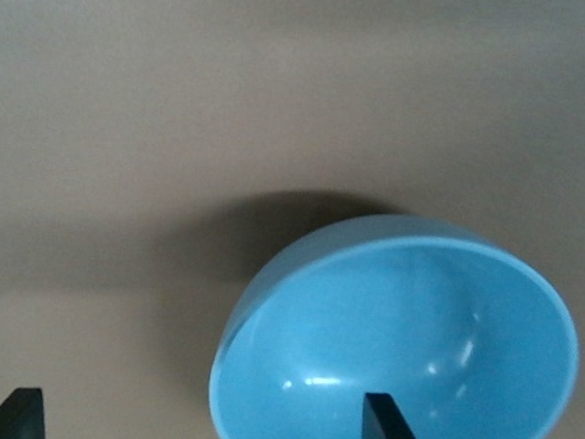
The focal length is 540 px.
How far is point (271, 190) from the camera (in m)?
0.224
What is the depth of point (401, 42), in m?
0.197
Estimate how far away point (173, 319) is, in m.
0.254
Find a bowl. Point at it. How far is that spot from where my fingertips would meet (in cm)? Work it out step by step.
Where the fingertips would meet: pixel (203, 420), depth: about 16.4 cm
Bowl: pixel (411, 308), depth: about 23.5 cm
Forward = object depth - fingertip depth = 23.5 - 16.4 = 7.1 cm
Right of the fingertips: about 8.6 cm
Down from the fingertips: about -2.2 cm
Distance = sqrt(forward^2 + right^2 + down^2) = sqrt(7.1^2 + 8.6^2 + (-2.2)^2) = 11.4 cm
